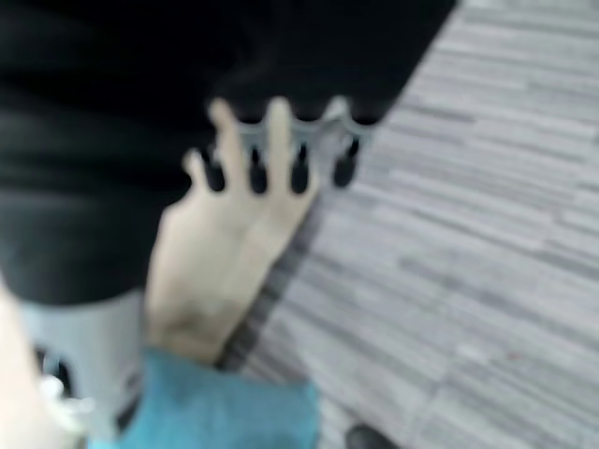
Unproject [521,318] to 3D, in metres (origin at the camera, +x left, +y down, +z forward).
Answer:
(-0.422, 0.142, 0.528)

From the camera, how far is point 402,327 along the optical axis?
1.911ft

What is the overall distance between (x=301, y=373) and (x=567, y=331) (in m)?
0.47

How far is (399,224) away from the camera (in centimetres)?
66.7

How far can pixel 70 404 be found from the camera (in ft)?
0.49

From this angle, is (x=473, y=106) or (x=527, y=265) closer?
(x=527, y=265)

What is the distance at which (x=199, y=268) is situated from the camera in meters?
0.56

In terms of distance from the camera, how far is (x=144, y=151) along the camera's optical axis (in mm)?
69

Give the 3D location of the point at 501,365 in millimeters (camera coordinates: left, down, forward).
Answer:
(-373, 219, 511)

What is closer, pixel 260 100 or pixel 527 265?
pixel 260 100

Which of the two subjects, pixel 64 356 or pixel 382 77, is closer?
pixel 382 77

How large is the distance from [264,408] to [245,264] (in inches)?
10.87

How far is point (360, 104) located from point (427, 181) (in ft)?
2.24

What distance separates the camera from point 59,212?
7.3 centimetres

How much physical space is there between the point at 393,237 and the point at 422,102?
39.2 centimetres

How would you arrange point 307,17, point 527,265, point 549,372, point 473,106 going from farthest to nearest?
point 473,106 > point 527,265 > point 549,372 > point 307,17

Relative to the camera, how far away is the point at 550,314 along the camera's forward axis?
51.6 cm

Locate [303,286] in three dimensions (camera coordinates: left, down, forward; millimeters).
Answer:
(-42, 111, 680)

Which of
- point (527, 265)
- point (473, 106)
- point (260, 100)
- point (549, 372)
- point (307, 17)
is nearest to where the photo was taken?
point (307, 17)

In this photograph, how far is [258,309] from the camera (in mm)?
693

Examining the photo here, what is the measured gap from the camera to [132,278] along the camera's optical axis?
0.321 feet

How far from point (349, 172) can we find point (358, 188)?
63.1 centimetres

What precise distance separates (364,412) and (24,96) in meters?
0.63
